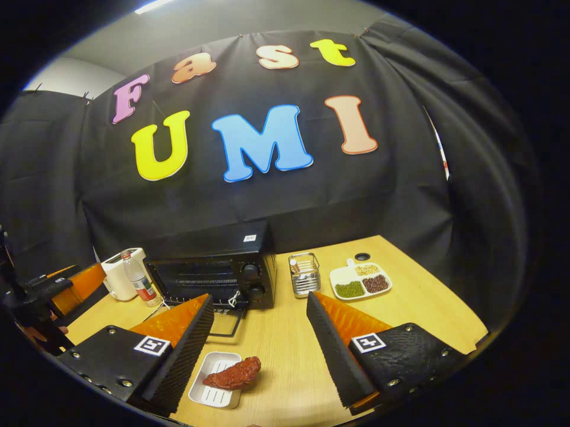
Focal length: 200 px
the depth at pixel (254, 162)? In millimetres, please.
684 mm
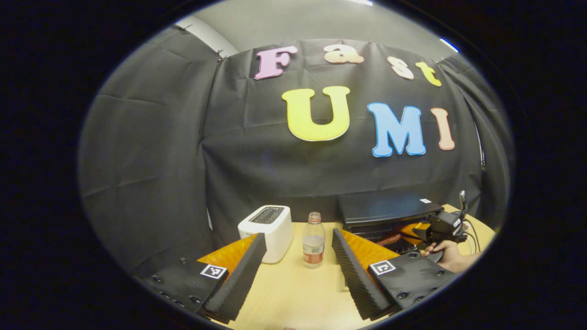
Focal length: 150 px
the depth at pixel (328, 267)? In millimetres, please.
371 mm
